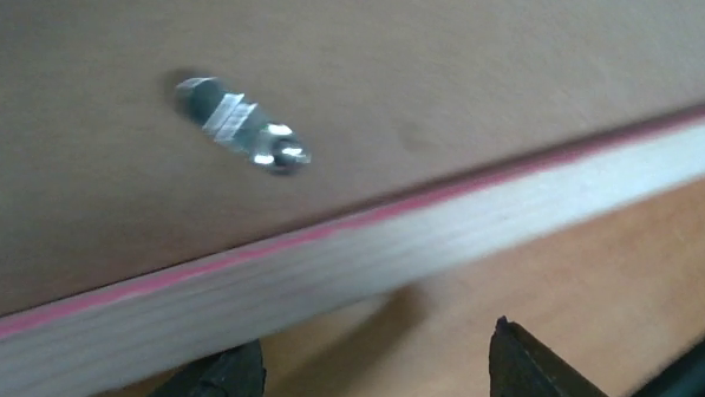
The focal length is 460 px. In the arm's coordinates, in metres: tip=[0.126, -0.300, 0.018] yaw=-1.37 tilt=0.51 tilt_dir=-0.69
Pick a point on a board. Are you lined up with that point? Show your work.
Board: pixel (348, 52)
Where the gripper would land: (354, 330)
Error right in the picture ≈ -0.001 m
Error up in the picture ≈ 0.061 m
Picture right, in the arm's axes = (cos(yaw), sin(yaw)) = (cos(-1.37), sin(-1.37)) = (0.199, -0.980)
Picture up, in the arm's axes = (-sin(yaw), cos(yaw)) = (0.980, 0.199)
Move = error right × picture right + error up × picture up = -0.001 × (0.199, -0.980) + 0.061 × (0.980, 0.199) = (0.060, 0.013) m
Goal = tip + move = (0.126, -0.300) + (0.060, 0.013) = (0.186, -0.287) m
Distance to move = √(0.060² + 0.013²) = 0.061 m
Lined up (within 0.02 m)? 0.061 ≥ 0.02, so no
